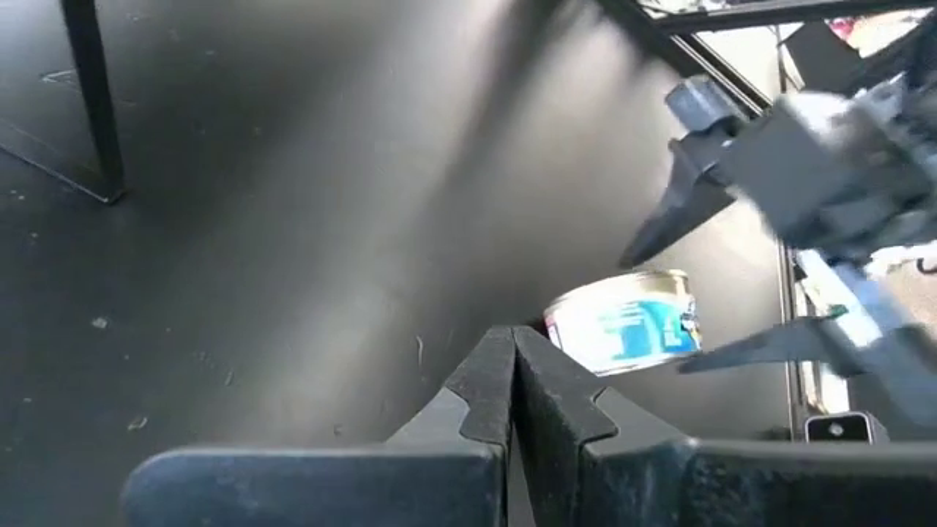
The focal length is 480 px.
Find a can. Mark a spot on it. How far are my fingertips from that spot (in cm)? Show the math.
Where the fingertips would meet: at (515, 351), depth ≈ 11.0 cm
Can: at (622, 327), depth ≈ 22.5 cm
Ahead = object depth - fingertip depth = 22.5 - 11.0 = 11.5 cm
Right of the fingertips ≈ 6.2 cm
Down from the fingertips ≈ 0.9 cm
Distance = √(ahead² + right² + down²) = √(11.5² + 6.2² + 0.9²) = 13.1 cm
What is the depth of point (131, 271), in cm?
20.5
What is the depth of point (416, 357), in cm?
25.1
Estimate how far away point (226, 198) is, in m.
0.239
